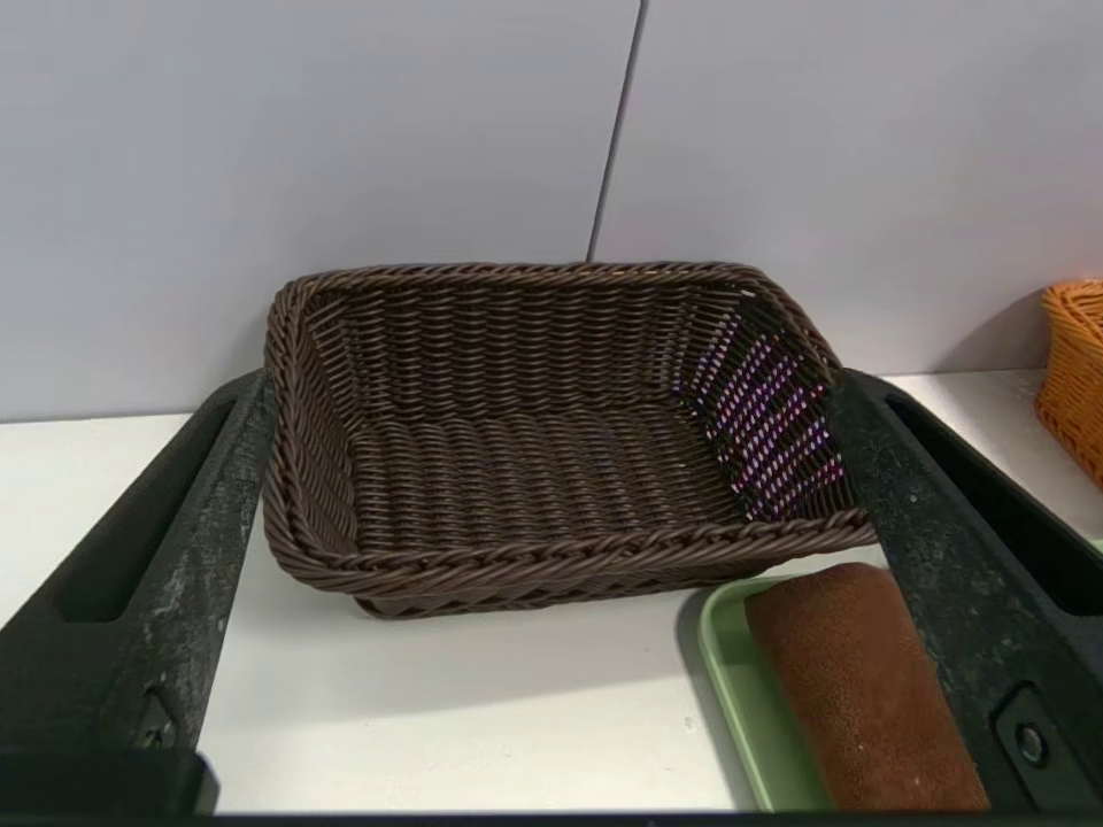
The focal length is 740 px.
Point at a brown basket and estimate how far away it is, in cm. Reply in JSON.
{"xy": [554, 443], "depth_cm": 46.8}
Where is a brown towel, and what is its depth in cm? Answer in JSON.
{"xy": [834, 633], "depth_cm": 33.9}
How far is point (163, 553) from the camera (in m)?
0.080
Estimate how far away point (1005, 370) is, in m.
0.583
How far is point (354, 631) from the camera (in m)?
0.380
